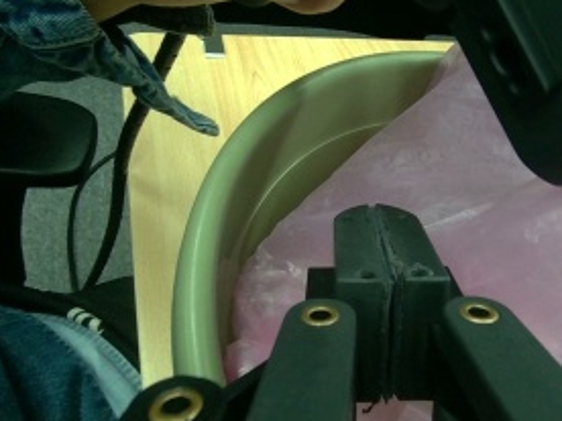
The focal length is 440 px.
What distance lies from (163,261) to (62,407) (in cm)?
10.5

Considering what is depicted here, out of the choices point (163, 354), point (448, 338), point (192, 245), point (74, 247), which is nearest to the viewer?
point (448, 338)

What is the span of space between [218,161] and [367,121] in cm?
8.2

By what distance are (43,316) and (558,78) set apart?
1.257 ft

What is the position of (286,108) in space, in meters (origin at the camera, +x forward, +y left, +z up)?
(0.147, -0.002, 0.034)

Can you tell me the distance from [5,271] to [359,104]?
422 millimetres

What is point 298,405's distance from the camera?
5.2 centimetres

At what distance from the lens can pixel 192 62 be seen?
0.47 metres

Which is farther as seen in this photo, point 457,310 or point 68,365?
point 68,365

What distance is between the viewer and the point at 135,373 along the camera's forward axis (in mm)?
316

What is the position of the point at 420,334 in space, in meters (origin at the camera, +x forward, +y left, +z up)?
(0.075, -0.024, -0.022)

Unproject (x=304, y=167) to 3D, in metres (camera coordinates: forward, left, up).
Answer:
(0.177, -0.010, 0.017)

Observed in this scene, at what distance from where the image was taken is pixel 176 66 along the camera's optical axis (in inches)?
18.07

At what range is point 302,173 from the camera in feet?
0.58

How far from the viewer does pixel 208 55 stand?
1.571 ft

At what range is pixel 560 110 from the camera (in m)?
0.07

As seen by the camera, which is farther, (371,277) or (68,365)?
(68,365)

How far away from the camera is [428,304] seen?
0.07 meters

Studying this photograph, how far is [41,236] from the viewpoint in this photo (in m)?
1.06

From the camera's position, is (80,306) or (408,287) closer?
(408,287)

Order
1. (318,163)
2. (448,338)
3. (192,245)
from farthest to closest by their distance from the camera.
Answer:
1. (318,163)
2. (192,245)
3. (448,338)

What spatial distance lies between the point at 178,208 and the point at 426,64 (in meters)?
0.23

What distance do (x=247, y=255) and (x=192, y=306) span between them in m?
0.06
